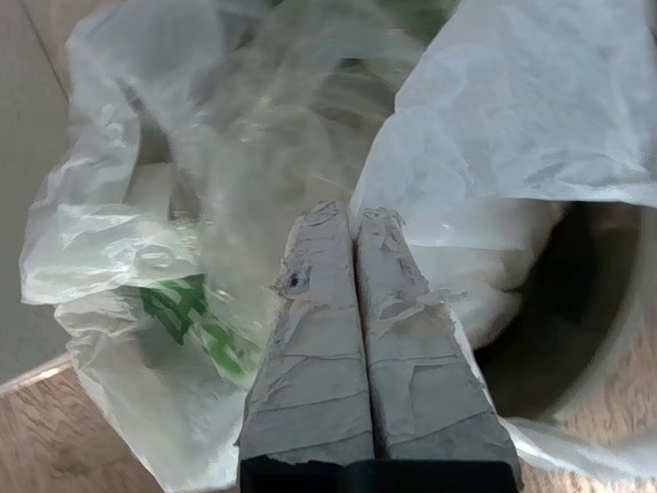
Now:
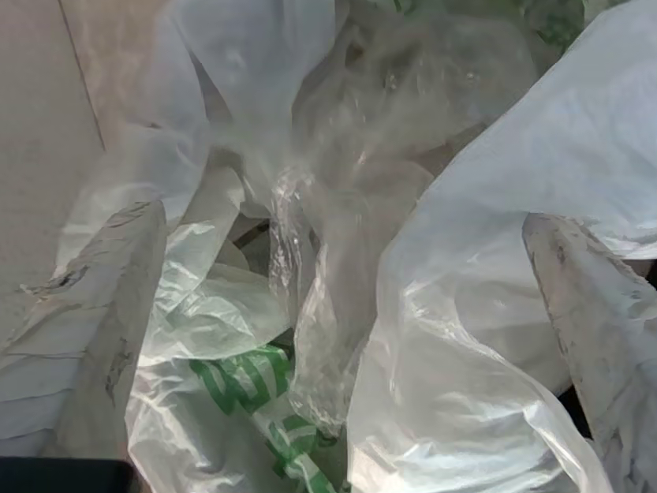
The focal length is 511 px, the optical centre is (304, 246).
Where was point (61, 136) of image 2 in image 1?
[53, 151]
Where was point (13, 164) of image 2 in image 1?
[12, 183]
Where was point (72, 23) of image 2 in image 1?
[48, 44]
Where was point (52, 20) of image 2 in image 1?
[29, 45]
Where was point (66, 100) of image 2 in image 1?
[52, 117]
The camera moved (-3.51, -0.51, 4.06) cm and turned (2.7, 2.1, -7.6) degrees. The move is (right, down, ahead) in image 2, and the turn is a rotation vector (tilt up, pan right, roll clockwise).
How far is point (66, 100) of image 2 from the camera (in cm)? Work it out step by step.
Same point in image 1: (52, 117)
Lens distortion: small
Without the rotation = (52, 117) rotated by (-2.7, -2.1, 7.6) degrees = (50, 107)
Parallax in x = 50 − 66 = -16 px
Pixels from centre = 50 − 304 = -254 px
Depth = (focal length × move right − pixels from centre × move ahead) / parallax = (511 × (-3.51) − (-254) × 4.06) / (-16) = (-1793.61 − (-1031.24)) / (-16) = -762.37 / (-16) = 47.6 cm
